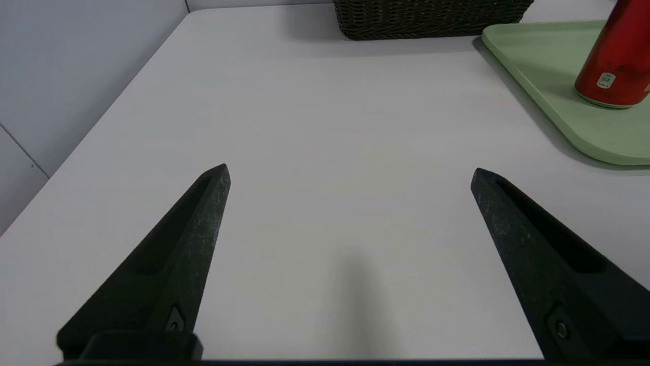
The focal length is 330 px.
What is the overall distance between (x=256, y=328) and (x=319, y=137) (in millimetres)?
169

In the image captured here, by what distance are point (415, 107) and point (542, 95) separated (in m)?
0.115

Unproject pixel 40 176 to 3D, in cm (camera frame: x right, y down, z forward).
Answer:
(-24.3, -0.7, 27.6)

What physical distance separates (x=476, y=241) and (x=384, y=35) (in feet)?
1.062

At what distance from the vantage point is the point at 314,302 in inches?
7.27

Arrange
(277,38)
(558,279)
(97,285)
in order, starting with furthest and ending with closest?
(277,38), (97,285), (558,279)

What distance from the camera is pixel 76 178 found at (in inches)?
10.51

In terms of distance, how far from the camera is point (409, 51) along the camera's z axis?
16.06 inches

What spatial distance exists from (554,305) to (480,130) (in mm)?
239

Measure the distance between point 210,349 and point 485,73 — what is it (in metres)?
0.369

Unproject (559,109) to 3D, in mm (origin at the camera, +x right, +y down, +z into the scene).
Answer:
(221, -71, 305)

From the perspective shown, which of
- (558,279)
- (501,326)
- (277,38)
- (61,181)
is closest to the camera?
(558,279)

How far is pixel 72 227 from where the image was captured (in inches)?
9.07

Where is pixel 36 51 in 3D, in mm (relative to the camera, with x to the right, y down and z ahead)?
(-245, -114, 276)

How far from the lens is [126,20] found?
0.395 meters

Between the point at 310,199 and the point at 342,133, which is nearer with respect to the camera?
the point at 310,199

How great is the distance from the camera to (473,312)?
177 millimetres

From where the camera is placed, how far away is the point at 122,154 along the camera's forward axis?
0.287 meters

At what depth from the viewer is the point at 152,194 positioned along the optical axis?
250 mm

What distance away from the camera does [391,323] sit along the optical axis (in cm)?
17.5

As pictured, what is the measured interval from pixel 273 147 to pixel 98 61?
23.3 cm

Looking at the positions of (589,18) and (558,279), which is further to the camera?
(589,18)

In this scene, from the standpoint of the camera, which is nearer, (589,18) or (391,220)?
(391,220)
